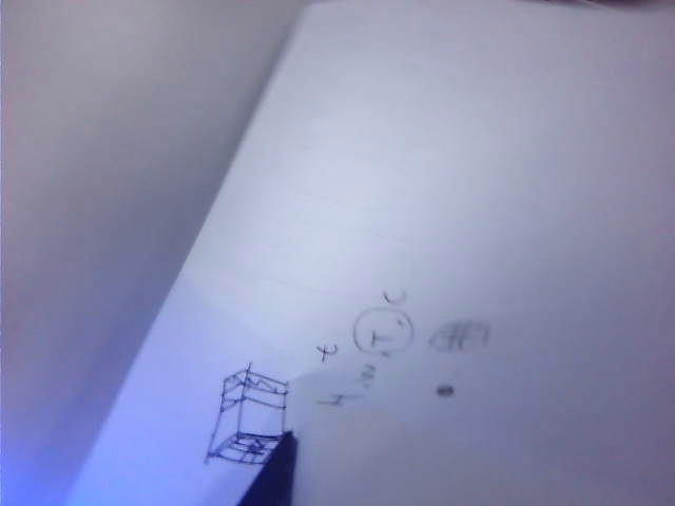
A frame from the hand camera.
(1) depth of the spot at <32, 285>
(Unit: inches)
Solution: About 8.8 in.
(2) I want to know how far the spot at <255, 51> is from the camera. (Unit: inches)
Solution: About 10.3 in.
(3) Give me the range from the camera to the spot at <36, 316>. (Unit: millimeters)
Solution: About 221 mm.
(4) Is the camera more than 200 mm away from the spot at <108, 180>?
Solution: Yes.
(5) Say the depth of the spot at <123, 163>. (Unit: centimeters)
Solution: About 24.2 cm.
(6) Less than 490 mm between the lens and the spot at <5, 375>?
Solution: Yes.
